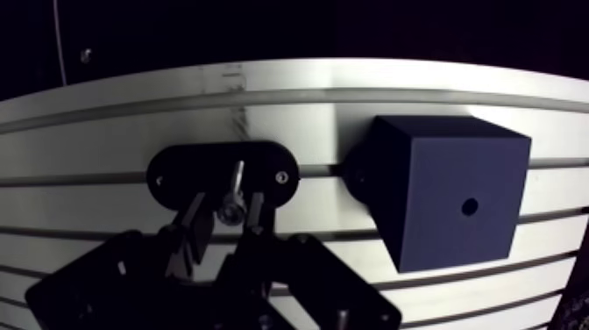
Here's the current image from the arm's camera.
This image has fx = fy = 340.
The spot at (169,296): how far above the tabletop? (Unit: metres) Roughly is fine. Approximately 0.14 metres
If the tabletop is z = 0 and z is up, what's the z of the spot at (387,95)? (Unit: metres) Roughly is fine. Approximately 0.00 metres
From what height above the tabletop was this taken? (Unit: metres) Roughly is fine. Approximately 0.22 metres
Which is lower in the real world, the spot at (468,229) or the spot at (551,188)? The spot at (551,188)
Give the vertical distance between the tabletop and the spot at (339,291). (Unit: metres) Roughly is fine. Approximately 0.13 metres
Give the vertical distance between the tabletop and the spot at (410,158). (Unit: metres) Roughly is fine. Approximately 0.07 metres
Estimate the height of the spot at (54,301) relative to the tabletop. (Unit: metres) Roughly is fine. Approximately 0.14 metres
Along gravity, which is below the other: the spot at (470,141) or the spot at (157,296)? The spot at (470,141)
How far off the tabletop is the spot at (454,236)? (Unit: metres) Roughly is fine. Approximately 0.07 metres
